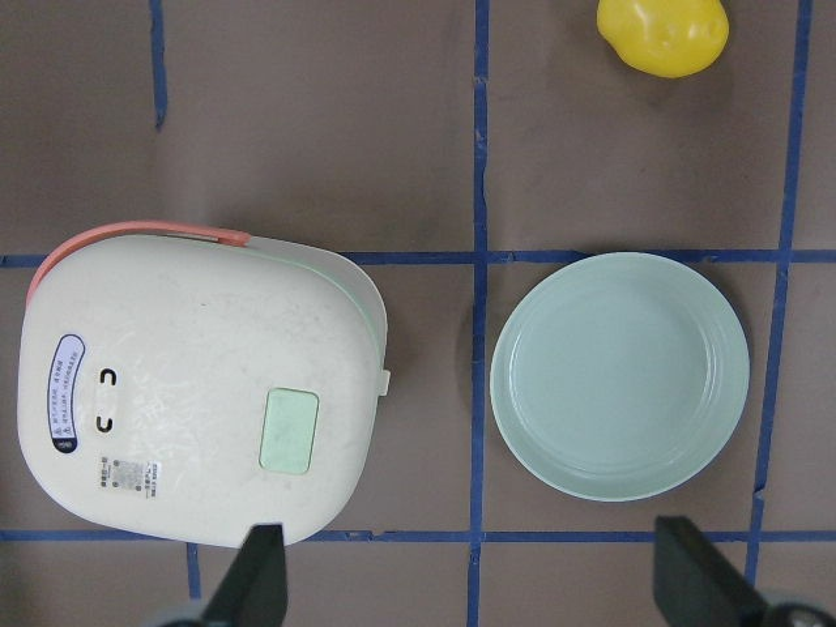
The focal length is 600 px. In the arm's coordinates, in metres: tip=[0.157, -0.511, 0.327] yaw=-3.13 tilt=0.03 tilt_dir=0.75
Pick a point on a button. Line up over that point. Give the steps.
Button: at (291, 408)
Where the gripper would land: (447, 337)
Offset right in the picture ≈ -0.081 m
Offset up in the picture ≈ -0.005 m
Picture right, in the arm's axes = (cos(yaw), sin(yaw)) = (cos(-3.13), sin(-3.13)) = (-1.000, -0.012)
Picture up, in the arm's axes = (-sin(yaw), cos(yaw)) = (0.012, -1.000)
Move = offset right × picture right + offset up × picture up = -0.081 × (-1.000, -0.012) + (-0.005) × (0.012, -1.000) = (0.081, 0.006) m
New position = tip + move = (0.157, -0.511) + (0.081, 0.006) = (0.238, -0.505) m
Length of the move = √(0.081² + 0.006²) = 0.081 m
Already lined up (within 0.02 m)? 0.081 ≥ 0.02, so no
